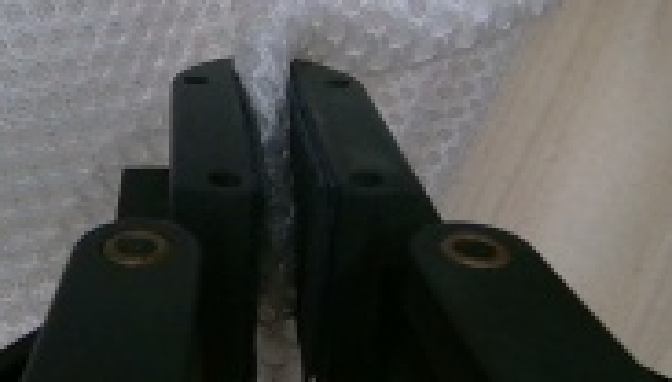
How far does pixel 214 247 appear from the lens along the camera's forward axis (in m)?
0.08

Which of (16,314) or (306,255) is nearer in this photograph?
(306,255)

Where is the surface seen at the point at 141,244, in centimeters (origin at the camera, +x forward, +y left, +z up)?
(7.4, 1.8, -0.5)

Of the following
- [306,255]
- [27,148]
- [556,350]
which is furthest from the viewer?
[27,148]

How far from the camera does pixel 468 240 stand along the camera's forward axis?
78 millimetres

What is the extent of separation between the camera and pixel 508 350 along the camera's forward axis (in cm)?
6.4

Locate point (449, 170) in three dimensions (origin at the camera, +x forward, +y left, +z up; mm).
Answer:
(145, -19, 4)

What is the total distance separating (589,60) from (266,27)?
3.10 inches

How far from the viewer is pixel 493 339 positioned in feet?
0.21

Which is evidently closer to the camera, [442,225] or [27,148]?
[442,225]

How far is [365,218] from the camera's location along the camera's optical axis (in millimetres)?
81

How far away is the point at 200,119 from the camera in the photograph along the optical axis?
93 millimetres

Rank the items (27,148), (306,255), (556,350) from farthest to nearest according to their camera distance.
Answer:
(27,148) → (306,255) → (556,350)

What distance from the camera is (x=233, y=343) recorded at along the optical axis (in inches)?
3.35

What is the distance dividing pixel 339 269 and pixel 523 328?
0.072 feet

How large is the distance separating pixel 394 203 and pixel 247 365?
24mm

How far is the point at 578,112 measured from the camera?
159mm

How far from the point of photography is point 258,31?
108mm

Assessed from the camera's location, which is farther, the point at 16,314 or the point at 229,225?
the point at 16,314

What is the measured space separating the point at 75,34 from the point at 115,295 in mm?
65

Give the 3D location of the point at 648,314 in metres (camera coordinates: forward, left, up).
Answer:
(0.153, -0.054, -0.021)

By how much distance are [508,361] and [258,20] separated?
65mm

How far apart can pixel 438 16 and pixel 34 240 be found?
69 mm
